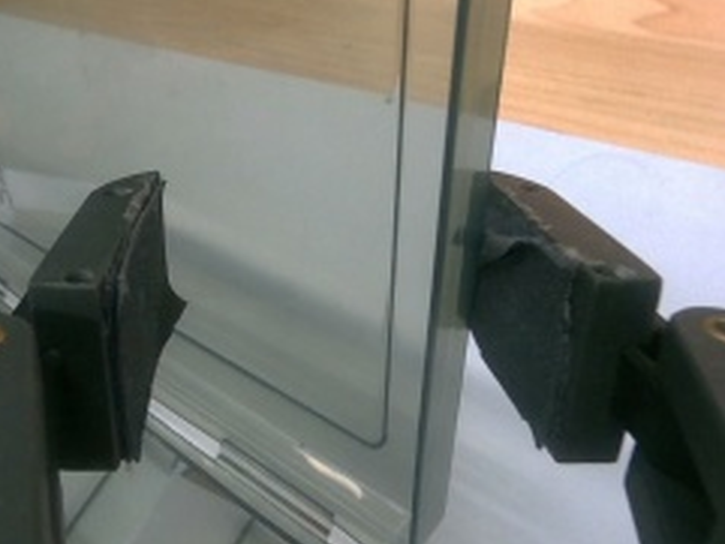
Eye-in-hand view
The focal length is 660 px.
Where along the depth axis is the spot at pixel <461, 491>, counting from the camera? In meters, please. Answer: 0.169 meters
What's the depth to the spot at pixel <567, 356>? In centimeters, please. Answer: 8.2 centimeters
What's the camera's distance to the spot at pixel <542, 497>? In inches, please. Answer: 6.4 inches
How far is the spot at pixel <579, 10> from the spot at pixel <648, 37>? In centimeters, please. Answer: 3.1 centimeters
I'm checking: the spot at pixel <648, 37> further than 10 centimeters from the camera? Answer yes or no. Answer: yes
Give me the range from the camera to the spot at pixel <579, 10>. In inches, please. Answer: 10.7 inches
